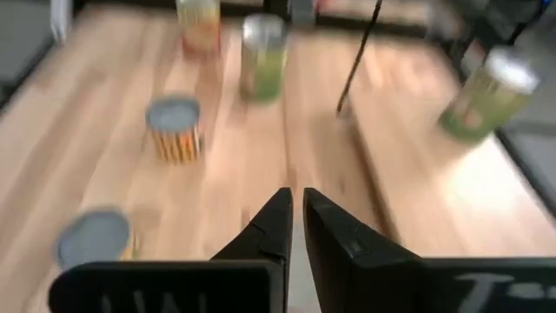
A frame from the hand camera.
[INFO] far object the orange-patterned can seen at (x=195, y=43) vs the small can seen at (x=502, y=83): The orange-patterned can.
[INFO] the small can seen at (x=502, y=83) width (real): 6.5 centimeters.
